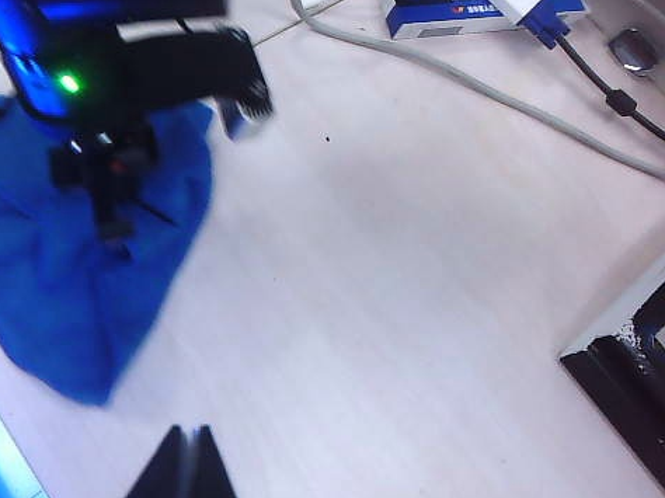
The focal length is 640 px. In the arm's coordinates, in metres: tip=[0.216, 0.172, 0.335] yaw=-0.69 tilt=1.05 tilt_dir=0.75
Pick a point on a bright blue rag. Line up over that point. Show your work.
Bright blue rag: pixel (69, 303)
Going straight down, the gripper lands at: (114, 495)
Gap right in the image ~ -0.040 m
Gap up in the image ~ 0.103 m
Image right, in the arm's axes = (cos(yaw), sin(yaw)) = (cos(-0.69), sin(-0.69)) = (0.771, -0.637)
Image up, in the arm's axes = (-sin(yaw), cos(yaw)) = (0.637, 0.771)
Move = gap right * image right + gap up * image up = -0.040 * (0.771, -0.637) + 0.103 * (0.637, 0.771) = (0.035, 0.105) m
Goal = tip + move = (0.216, 0.172) + (0.035, 0.105) = (0.251, 0.277) m
Distance to move = sqrt(0.035**2 + 0.105**2) = 0.111 m
Lined up before moving (within 0.02 m)? 0.111 >= 0.02, so no
